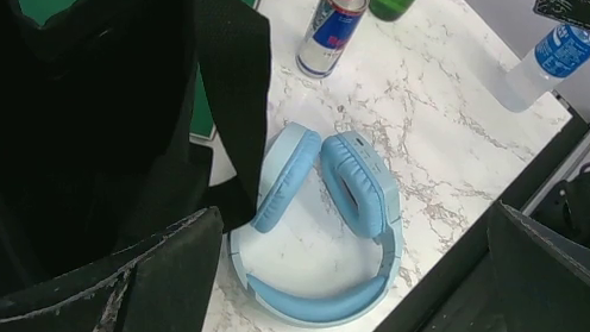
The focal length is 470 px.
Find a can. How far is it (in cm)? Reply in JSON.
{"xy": [344, 0], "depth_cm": 51.5}
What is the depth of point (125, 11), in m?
0.27
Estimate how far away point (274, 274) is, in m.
0.49
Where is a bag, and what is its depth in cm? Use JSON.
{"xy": [48, 107], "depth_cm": 29.1}
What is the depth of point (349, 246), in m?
0.54
